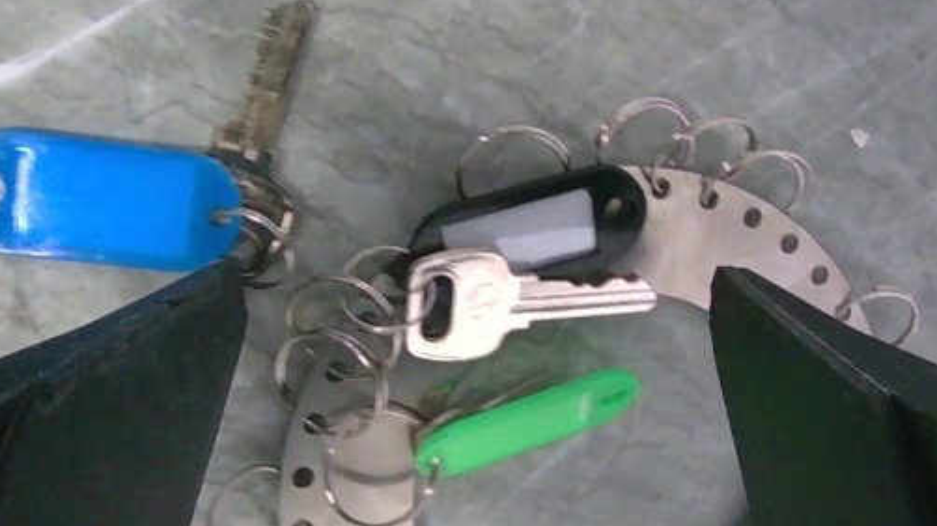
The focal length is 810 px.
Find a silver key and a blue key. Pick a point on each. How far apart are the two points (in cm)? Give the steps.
Silver key: pixel (506, 299), depth ~ 16.0 cm
Blue key: pixel (71, 196), depth ~ 13.8 cm
Difference in the image plane ~ 7.7 cm
Depth difference = 16.0 - 13.8 = 2.2 cm
Total distance = sqrt(difference in the image plane**2 + depth difference**2) = sqrt(7.7**2 + 2.2**2) = 8.0 cm
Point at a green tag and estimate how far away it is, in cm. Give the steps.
Location: (489, 437)
Opposite edges: (417, 462), (639, 385)
Size in the image = sqrt((639 - 417)**2 + (462 - 385)**2) = 235 px
Real size ~ 4.8 cm
Distance from the camera = focal length * real size / size in the image = 810 * 4.8 / 235 = 16.5 cm
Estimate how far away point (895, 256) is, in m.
0.194
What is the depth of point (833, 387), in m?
0.092
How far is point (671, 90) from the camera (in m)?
0.172
